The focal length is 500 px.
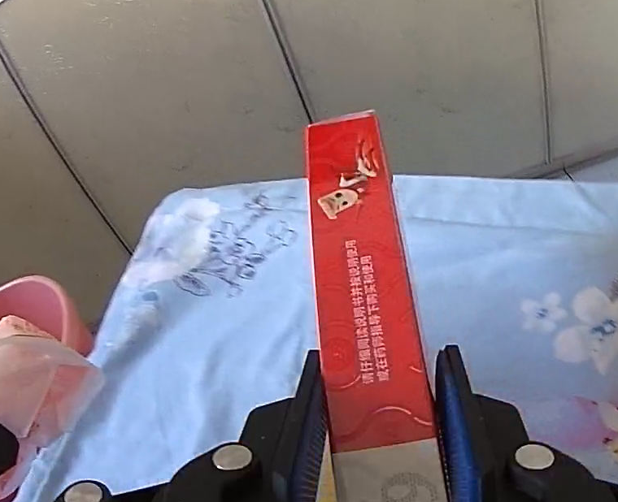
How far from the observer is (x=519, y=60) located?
0.712 m

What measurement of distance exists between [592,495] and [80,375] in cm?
15.3

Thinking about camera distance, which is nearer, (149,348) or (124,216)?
(149,348)

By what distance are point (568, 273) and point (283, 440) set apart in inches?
7.84

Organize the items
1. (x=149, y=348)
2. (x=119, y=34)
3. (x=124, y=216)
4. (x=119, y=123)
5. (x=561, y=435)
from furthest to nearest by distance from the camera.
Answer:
(x=124, y=216) > (x=119, y=123) > (x=119, y=34) > (x=149, y=348) > (x=561, y=435)

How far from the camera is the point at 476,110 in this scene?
2.531 feet

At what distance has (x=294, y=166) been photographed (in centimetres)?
80.7

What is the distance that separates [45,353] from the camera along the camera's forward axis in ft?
0.485

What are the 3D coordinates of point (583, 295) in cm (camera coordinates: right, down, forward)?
(13.5, 2.3, 22.1)

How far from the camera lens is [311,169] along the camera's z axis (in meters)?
0.145

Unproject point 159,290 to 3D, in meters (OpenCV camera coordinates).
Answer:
(-0.099, 0.026, 0.320)

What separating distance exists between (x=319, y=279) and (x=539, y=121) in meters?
0.818

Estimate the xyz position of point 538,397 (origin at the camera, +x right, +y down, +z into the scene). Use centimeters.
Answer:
(10.0, 6.7, 19.9)

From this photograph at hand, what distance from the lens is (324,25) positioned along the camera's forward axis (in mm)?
653

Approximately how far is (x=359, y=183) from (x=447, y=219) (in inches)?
5.98

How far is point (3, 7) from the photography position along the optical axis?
0.558 meters

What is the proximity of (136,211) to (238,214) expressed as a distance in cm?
55.1

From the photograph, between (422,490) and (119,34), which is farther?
(119,34)

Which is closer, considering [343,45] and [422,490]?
[422,490]

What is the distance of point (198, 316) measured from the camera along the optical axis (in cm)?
30.7

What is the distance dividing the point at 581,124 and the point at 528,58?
0.642 feet

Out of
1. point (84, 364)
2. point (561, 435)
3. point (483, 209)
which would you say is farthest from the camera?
point (483, 209)

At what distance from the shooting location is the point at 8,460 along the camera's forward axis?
0.141 metres
